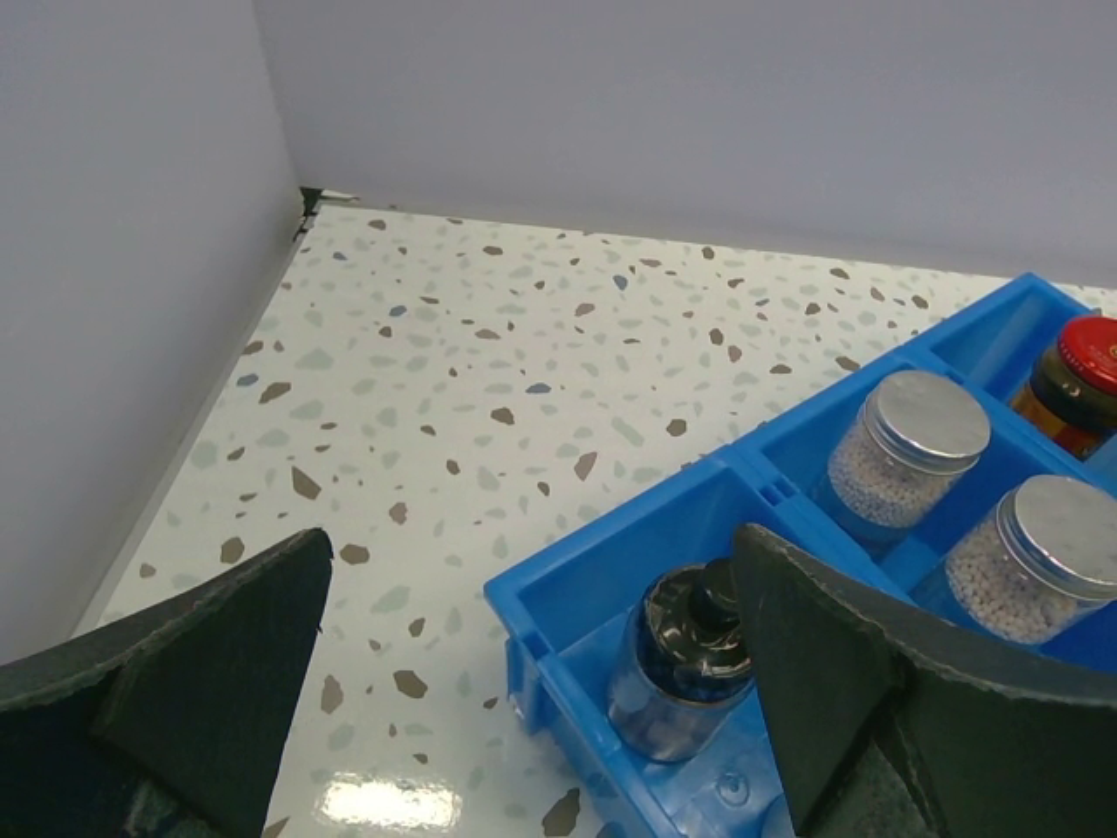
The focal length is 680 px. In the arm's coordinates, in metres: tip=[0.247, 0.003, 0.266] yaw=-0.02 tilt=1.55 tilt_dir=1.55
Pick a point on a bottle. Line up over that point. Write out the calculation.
Bottle: pixel (685, 667)
Spot straight below the gripper: (517, 800)
Offset right in the image ≈ 0.067 m
Offset up in the image ≈ 0.027 m
Image right, in the arm's axes = (cos(yaw), sin(yaw)) = (cos(-0.02), sin(-0.02)) = (1.000, -0.020)
Image up, in the arm's axes = (-sin(yaw), cos(yaw)) = (0.020, 1.000)
Move = offset right × image right + offset up × image up = 0.067 × (1.000, -0.020) + 0.027 × (0.020, 1.000) = (0.068, 0.026) m
New position = tip + move = (0.247, 0.003) + (0.068, 0.026) = (0.315, 0.029) m
Distance to move = √(0.068² + 0.026²) = 0.073 m
Lined up before moving (within 0.02 m)? 0.073 ≥ 0.02, so no
